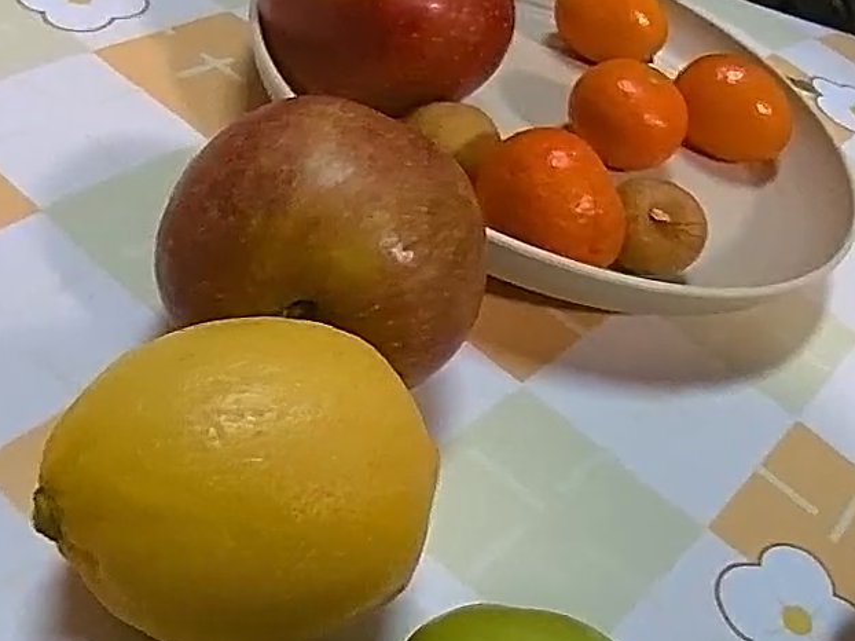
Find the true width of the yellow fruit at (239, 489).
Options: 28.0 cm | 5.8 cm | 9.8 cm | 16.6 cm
5.8 cm
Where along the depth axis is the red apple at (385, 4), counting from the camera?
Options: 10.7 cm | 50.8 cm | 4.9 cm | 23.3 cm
23.3 cm
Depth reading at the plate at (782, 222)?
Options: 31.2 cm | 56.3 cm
31.2 cm
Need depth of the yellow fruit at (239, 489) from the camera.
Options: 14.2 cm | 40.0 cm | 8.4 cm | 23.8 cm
14.2 cm
